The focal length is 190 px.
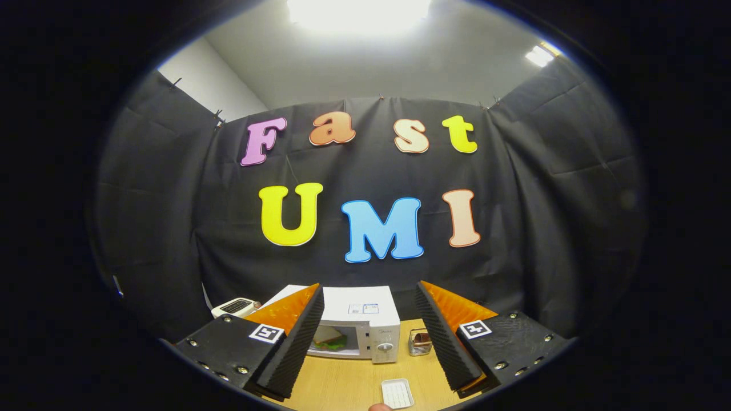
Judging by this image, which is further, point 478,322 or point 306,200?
point 306,200

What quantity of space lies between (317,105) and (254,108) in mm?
1512

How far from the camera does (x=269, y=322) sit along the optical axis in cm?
7.6

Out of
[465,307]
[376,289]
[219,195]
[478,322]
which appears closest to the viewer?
[478,322]

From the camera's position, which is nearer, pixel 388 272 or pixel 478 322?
pixel 478 322

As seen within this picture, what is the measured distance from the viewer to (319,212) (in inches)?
29.75

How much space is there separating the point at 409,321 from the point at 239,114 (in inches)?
99.09

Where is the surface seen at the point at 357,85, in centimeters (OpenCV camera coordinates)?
(-10.8, -160.8, 161.6)

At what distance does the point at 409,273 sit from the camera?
28.91 inches

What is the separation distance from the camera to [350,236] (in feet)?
2.459

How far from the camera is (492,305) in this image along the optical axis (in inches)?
26.63

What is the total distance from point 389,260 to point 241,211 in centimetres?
73.2

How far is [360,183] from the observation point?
785 mm

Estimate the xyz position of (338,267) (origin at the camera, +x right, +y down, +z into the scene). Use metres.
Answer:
(-0.117, 0.277, 0.728)

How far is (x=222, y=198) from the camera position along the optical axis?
0.711 m

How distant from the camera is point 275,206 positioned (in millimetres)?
744

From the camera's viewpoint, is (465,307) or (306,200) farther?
(306,200)

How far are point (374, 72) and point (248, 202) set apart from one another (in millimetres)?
1886

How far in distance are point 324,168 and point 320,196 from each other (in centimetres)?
14.5

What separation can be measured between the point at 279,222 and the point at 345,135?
0.556 m

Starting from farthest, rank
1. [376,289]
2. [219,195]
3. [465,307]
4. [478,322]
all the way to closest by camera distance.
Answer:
1. [219,195]
2. [376,289]
3. [465,307]
4. [478,322]

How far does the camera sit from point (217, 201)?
701mm

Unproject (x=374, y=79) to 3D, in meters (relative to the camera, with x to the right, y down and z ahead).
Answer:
(0.091, -1.636, 1.515)
